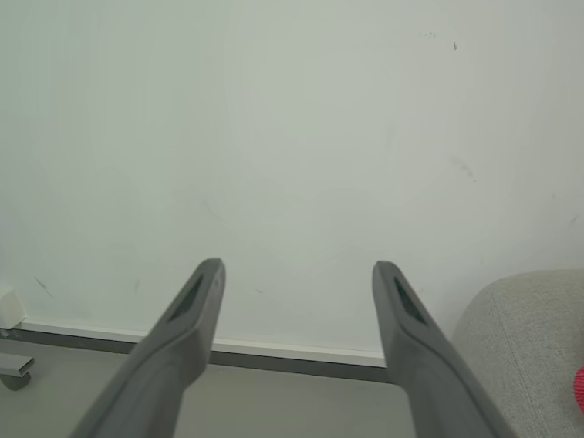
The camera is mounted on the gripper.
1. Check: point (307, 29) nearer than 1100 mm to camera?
yes
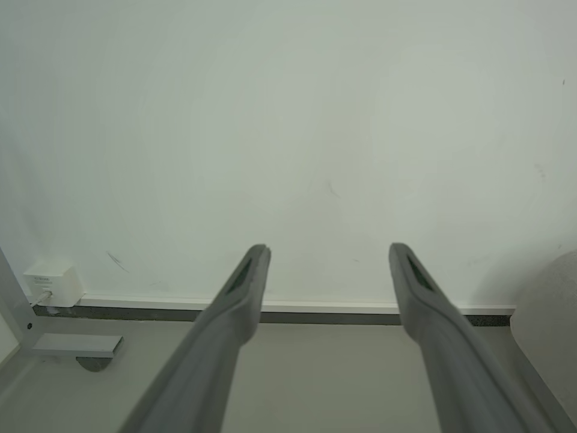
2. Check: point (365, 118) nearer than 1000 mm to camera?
yes
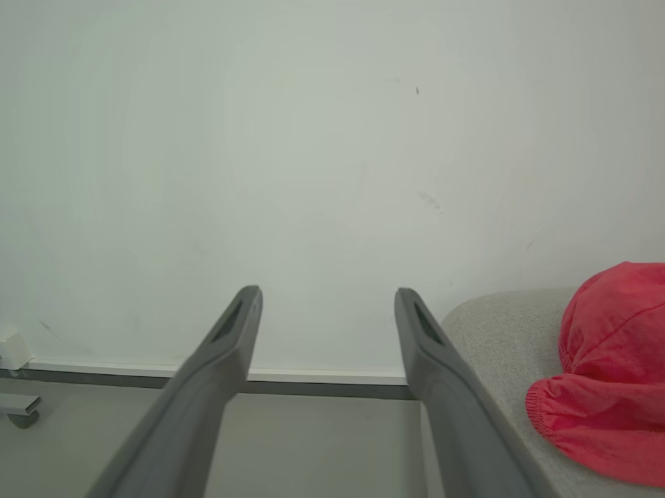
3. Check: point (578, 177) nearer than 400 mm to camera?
no
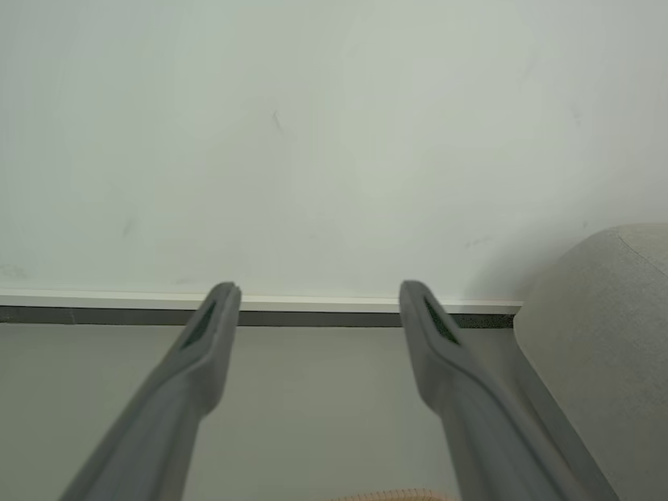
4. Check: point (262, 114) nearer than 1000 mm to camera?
yes
